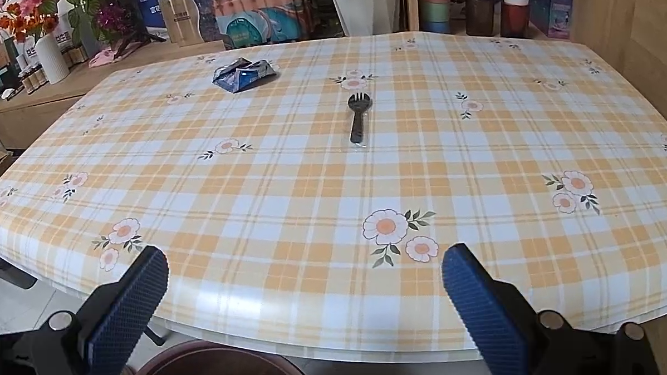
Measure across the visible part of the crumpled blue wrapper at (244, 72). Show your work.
Actual size ≈ 9.9 cm
Opposite edges: (217, 86), (269, 61)
Size in the image = √((269 - 217)² + (86 - 61)²) = 58 px
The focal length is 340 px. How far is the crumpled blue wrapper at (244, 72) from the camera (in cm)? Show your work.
Depth = focal length · actual size / size in the image = 340 · 9.9 / 58 = 58.0 cm
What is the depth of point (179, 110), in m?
0.533
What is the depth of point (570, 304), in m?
0.185
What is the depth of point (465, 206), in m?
0.285
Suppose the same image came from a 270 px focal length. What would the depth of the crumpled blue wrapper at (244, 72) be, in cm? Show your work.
Depth = focal length · actual size / size in the image = 270 · 9.9 / 58 = 46.1 cm
